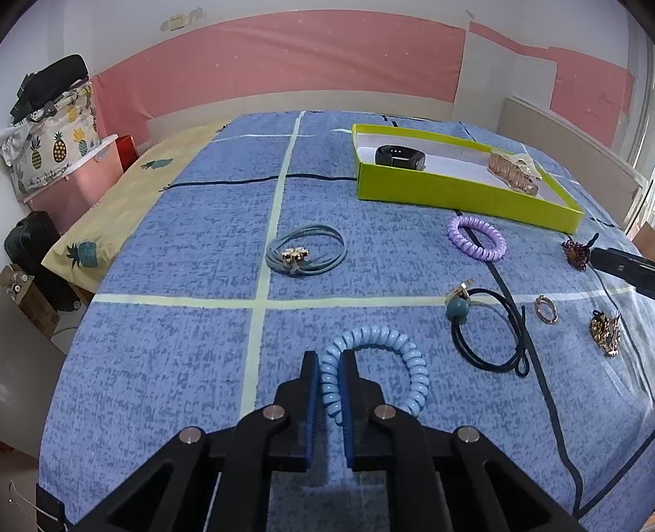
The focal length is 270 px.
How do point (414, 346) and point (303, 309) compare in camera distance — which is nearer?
point (414, 346)

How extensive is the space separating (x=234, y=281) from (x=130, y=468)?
12.6 centimetres

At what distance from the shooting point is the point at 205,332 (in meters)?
0.135

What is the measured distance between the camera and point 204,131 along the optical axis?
1.226m

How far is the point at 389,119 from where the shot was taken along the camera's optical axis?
18.50 inches

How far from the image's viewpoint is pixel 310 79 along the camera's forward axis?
1140mm

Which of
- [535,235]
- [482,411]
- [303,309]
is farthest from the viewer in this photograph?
[535,235]

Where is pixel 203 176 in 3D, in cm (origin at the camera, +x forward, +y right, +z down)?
(27.3, -13.9, -10.3)

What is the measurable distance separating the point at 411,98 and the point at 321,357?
147.4 cm

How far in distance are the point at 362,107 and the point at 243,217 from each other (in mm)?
1325

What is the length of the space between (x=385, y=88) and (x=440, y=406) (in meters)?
1.457

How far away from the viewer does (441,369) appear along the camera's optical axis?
12.2 cm

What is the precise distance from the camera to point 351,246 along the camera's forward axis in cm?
18.8

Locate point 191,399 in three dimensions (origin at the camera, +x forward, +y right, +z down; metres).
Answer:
(0.107, -0.065, 0.062)

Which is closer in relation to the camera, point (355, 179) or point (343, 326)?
point (343, 326)

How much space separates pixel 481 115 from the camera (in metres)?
1.174

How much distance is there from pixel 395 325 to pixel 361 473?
79 millimetres

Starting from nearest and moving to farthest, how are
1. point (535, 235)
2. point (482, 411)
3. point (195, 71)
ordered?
point (482, 411) → point (535, 235) → point (195, 71)

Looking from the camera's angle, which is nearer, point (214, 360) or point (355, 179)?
point (214, 360)

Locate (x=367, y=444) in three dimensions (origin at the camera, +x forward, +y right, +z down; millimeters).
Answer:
(61, 11, 47)

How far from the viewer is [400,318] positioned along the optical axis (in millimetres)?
145

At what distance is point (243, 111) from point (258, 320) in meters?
1.457

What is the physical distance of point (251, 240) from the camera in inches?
7.52
